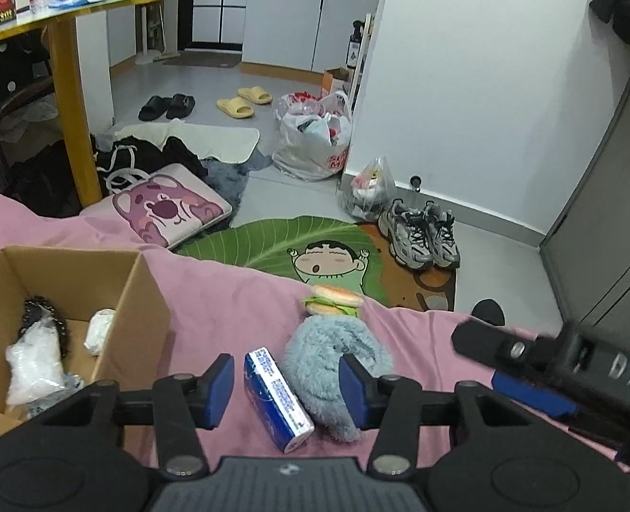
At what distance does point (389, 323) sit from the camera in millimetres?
332

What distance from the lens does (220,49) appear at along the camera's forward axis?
2.430m

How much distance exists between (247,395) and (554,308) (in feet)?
4.062

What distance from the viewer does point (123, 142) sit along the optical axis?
3.325ft

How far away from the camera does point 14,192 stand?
0.811 meters

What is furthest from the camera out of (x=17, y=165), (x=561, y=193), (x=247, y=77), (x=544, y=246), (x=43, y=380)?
(x=247, y=77)

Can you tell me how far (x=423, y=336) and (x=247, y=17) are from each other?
2266 mm

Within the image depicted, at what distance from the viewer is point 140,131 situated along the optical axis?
1348 millimetres

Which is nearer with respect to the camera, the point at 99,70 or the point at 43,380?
the point at 43,380

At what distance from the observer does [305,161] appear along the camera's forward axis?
1221 mm

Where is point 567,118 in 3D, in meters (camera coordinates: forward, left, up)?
(0.915, -0.877, 0.481)

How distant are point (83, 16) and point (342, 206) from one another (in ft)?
4.219

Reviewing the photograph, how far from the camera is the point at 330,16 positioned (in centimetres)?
179.4

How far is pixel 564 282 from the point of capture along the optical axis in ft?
3.561

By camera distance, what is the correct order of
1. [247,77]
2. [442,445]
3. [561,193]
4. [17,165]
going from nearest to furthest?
[442,445] < [17,165] < [561,193] < [247,77]

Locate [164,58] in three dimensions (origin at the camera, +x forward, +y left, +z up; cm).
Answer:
(227.3, 113.7, 157.6)

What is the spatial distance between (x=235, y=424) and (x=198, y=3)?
9.810 ft

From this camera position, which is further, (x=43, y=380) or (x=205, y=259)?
(x=205, y=259)

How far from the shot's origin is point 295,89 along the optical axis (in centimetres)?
195.7

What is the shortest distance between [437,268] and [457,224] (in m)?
0.306

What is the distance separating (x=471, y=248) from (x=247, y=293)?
106.7 centimetres

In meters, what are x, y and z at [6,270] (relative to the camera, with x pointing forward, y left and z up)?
(0.216, 0.262, -0.007)
